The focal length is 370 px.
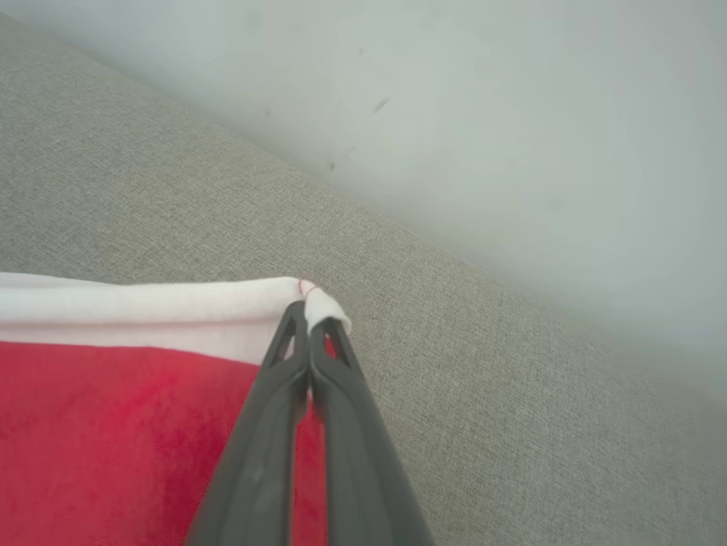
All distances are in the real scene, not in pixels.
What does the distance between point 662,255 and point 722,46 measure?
0.160m

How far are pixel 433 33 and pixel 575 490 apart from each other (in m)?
0.319

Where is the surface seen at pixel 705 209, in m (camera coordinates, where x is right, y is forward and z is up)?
(0.260, 0.303, 0.048)

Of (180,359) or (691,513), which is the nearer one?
(180,359)

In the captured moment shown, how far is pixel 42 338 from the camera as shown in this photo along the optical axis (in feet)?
0.474

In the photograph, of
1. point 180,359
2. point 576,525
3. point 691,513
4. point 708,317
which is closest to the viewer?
point 180,359

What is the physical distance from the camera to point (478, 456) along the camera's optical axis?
17.6 centimetres

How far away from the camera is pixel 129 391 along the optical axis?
5.46 inches

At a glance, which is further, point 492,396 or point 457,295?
point 457,295

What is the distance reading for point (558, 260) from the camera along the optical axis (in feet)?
1.254

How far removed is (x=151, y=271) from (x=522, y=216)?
0.323m

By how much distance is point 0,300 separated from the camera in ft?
0.464

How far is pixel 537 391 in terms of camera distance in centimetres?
21.2

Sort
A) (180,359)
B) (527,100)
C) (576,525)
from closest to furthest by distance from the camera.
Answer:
1. (180,359)
2. (576,525)
3. (527,100)

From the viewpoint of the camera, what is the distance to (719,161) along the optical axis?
0.920ft

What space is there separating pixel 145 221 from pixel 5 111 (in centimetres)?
13.7

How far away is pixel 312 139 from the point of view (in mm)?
406

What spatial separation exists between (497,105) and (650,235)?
0.169 m

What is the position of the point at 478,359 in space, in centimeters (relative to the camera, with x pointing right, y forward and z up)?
(6.4, 21.3, -4.9)

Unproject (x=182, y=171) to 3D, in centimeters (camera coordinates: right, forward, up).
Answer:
(-11.8, 23.5, 6.7)

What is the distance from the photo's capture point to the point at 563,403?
21.3 centimetres

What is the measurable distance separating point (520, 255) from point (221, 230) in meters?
0.303

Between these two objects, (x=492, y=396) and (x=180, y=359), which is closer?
(x=180, y=359)
